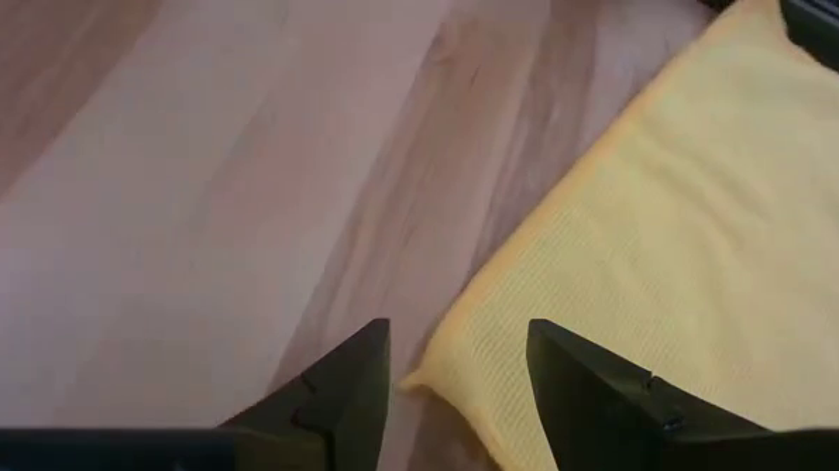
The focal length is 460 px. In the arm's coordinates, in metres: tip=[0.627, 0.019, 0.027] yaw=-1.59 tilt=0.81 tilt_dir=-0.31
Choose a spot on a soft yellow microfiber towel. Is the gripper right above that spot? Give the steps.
Soft yellow microfiber towel: at (686, 253)
Spot straight below the gripper: (424, 355)
Gap right in the image ≈ 0.110 m
Gap up in the image ≈ 0.047 m
Image right, in the arm's axes = (cos(yaw), sin(yaw)) = (cos(-1.59), sin(-1.59)) = (-0.019, -1.000)
Image up, in the arm's axes = (-sin(yaw), cos(yaw)) = (1.000, -0.019)
Move = gap right × image right + gap up × image up = 0.110 × (-0.019, -1.000) + 0.047 × (1.000, -0.019) = (0.045, -0.111) m
Goal = tip + move = (0.627, 0.019) + (0.045, -0.111) = (0.672, -0.092) m
Distance to move = √(0.045² + (-0.111)²) = 0.120 m
Lined up (within 0.02 m)? 0.120 ≥ 0.02, so no
